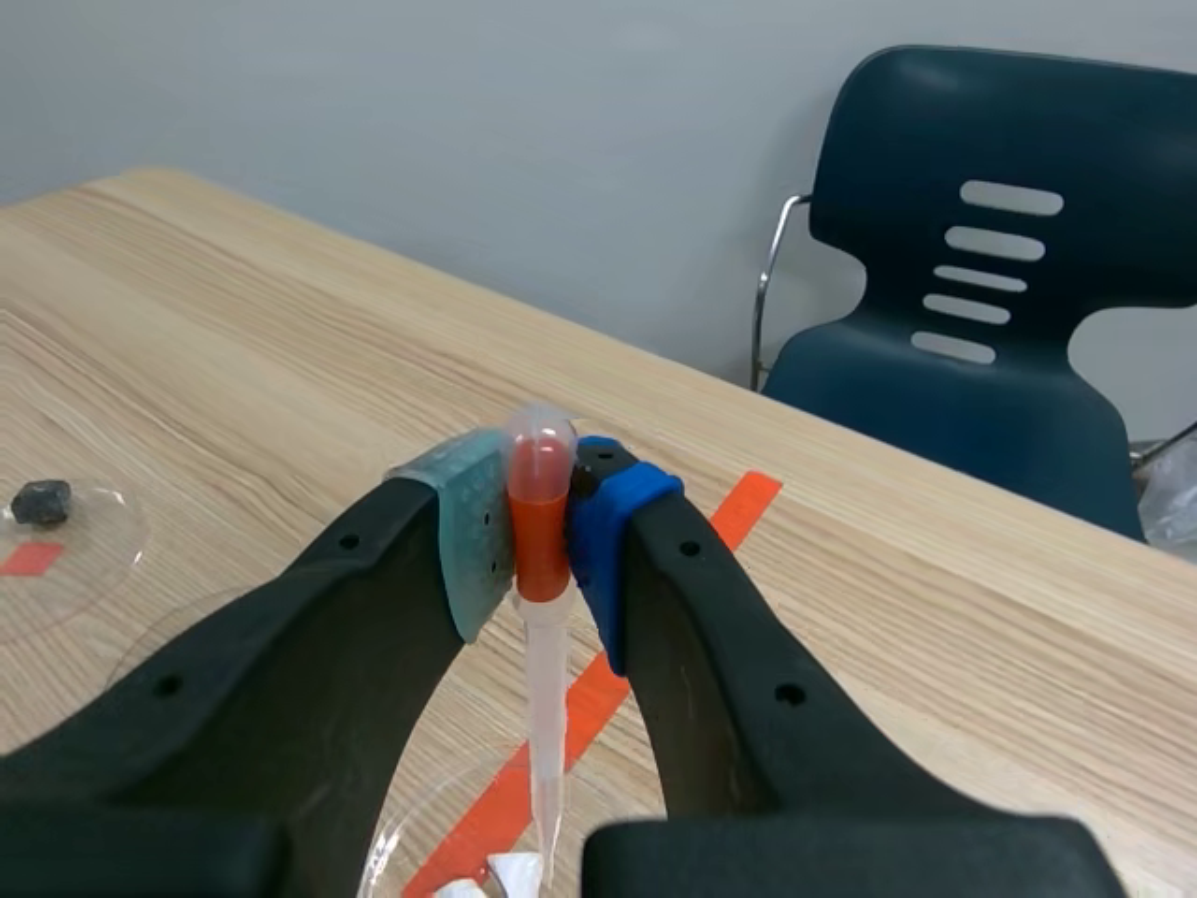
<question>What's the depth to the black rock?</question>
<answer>approx. 336 mm</answer>
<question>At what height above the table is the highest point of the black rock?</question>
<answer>approx. 20 mm</answer>
